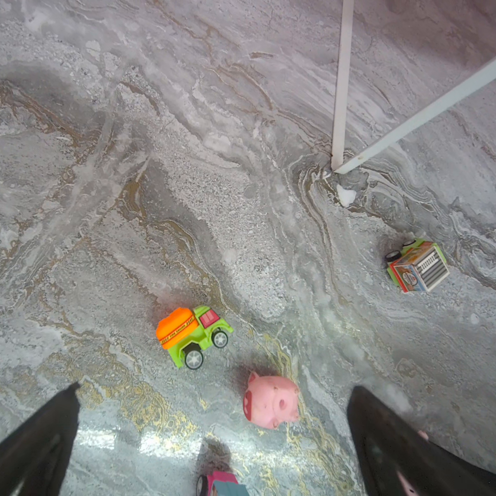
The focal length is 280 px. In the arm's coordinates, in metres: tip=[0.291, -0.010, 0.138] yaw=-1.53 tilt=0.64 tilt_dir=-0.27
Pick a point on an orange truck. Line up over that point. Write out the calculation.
Orange truck: at (192, 329)
Spot straight below the gripper: (181, 341)
Error right in the picture ≈ 0.007 m
Error up in the picture ≈ 0.008 m
Picture right, in the arm's axes = (cos(yaw), sin(yaw)) = (cos(-1.53), sin(-1.53)) = (0.041, -0.999)
Picture up, in the arm's axes = (-sin(yaw), cos(yaw)) = (0.999, 0.041)
Move = error right × picture right + error up × picture up = 0.007 × (0.041, -0.999) + 0.008 × (0.999, 0.041) = (0.008, -0.007) m
Target = tip + move = (0.291, -0.010) + (0.008, -0.007) = (0.299, -0.017) m
Distance to move = √(0.008² + (-0.007)²) = 0.011 m
Lined up before the move (within 0.02 m)? 0.011 < 0.02, so yes
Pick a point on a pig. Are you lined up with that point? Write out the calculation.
Pig: at (272, 393)
Spot straight below the gripper: (181, 341)
Error right in the picture ≈ 0.065 m
Error up in the picture ≈ -0.037 m
Picture right, in the arm's axes = (cos(yaw), sin(yaw)) = (cos(-1.53), sin(-1.53)) = (0.041, -0.999)
Picture up, in the arm's axes = (-sin(yaw), cos(yaw)) = (0.999, 0.041)
Move = error right × picture right + error up × picture up = 0.065 × (0.041, -0.999) + (-0.037) × (0.999, 0.041) = (-0.034, -0.066) m
Target = tip + move = (0.291, -0.010) + (-0.034, -0.066) = (0.257, -0.076) m
Distance to move = √((-0.034)² + (-0.066)²) = 0.074 m
Lined up (within 0.02 m)? 0.074 ≥ 0.02, so no
